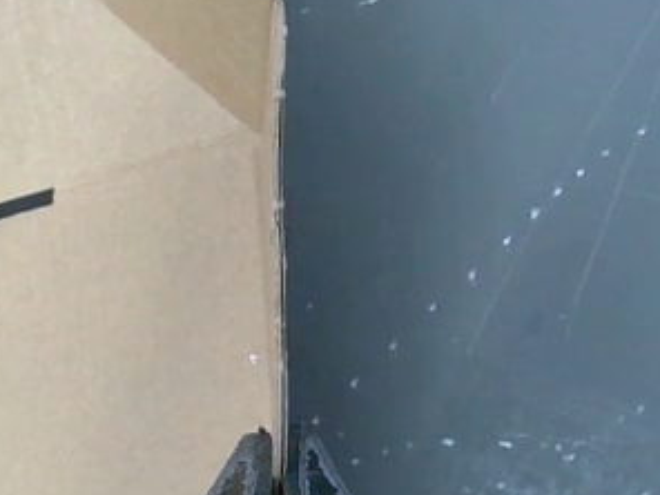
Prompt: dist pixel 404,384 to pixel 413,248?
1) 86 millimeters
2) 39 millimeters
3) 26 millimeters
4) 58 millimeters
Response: 2) 39 millimeters

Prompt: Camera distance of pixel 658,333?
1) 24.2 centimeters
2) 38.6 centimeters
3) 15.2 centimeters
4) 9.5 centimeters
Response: 1) 24.2 centimeters

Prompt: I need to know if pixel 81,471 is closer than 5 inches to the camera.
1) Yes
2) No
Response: 2) No

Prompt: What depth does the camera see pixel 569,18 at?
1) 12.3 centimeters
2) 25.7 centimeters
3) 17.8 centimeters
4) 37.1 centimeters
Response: 2) 25.7 centimeters

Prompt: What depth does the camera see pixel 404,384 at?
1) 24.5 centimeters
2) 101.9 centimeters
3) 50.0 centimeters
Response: 1) 24.5 centimeters

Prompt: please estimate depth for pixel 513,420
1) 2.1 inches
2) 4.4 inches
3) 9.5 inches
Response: 3) 9.5 inches

